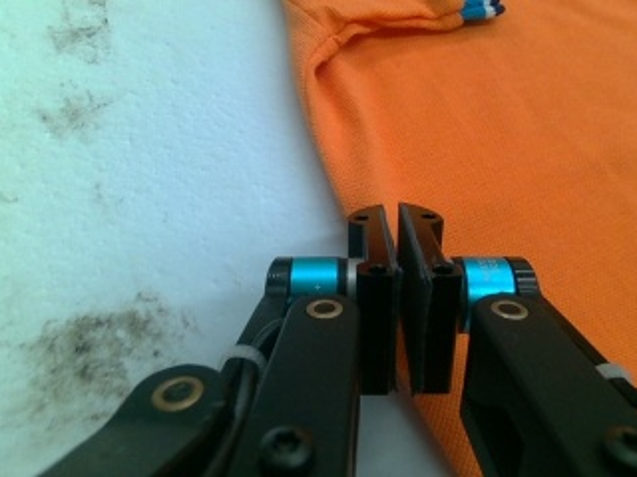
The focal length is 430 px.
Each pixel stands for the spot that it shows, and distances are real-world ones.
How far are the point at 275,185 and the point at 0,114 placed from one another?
0.083 metres

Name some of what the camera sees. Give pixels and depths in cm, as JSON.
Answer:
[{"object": "orange cloth", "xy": [576, 150], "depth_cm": 13.5}, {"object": "mat", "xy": [110, 179], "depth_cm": 12.5}]

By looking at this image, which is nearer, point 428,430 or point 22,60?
point 428,430

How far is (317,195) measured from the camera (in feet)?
0.414

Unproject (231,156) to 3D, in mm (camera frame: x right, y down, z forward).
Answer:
(-25, -25, 131)

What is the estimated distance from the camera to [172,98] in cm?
14.1

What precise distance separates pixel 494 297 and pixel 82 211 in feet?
0.344

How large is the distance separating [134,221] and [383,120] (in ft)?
0.257

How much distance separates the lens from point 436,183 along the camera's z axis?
0.398 ft

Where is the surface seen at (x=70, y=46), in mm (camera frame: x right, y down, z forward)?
(-82, -64, 149)

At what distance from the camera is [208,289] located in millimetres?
111

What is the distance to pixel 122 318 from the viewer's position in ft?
0.348

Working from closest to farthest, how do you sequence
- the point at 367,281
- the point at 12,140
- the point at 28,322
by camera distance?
1. the point at 367,281
2. the point at 28,322
3. the point at 12,140

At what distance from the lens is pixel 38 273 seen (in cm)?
11.0

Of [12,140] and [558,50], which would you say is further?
[558,50]

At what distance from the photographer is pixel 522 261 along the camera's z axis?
83 mm

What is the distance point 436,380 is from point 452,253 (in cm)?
3.5

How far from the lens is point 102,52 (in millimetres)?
149
